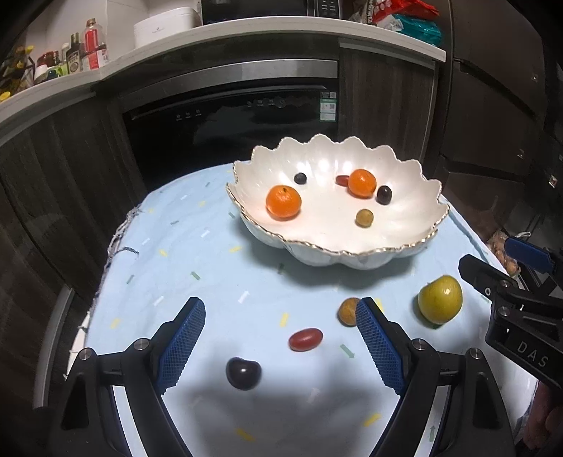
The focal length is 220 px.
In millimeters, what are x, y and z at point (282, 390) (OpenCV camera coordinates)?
(1, 128, 141)

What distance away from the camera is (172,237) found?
0.28 meters

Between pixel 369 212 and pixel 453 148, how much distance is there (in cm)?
51.1

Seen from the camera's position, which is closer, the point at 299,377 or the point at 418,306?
the point at 299,377

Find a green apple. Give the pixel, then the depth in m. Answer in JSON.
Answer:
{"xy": [440, 300], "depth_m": 0.151}

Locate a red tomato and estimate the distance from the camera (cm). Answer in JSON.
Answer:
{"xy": [305, 339], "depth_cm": 16.4}

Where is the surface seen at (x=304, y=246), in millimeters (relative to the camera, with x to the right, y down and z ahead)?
(18, 14, 171)

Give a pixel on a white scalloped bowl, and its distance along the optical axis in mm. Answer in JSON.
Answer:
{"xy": [390, 226], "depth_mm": 270}

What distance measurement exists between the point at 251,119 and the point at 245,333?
1.652 feet

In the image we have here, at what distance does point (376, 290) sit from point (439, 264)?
0.334ft

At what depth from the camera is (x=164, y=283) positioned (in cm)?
22.4

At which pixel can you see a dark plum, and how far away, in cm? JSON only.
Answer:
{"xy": [243, 373], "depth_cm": 13.8}

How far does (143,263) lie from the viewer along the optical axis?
248mm

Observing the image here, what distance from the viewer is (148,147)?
515mm

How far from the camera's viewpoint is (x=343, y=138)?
571mm

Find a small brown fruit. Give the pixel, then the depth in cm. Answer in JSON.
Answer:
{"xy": [348, 311], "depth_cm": 17.6}

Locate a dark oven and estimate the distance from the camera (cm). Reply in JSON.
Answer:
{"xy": [229, 123], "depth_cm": 51.5}

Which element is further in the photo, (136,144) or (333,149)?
(136,144)

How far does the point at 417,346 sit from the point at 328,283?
0.16 metres

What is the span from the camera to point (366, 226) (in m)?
0.27

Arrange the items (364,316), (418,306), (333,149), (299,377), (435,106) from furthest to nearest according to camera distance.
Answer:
(435,106)
(333,149)
(418,306)
(299,377)
(364,316)

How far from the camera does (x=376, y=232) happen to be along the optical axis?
0.864ft

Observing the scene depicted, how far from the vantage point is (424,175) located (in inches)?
25.16
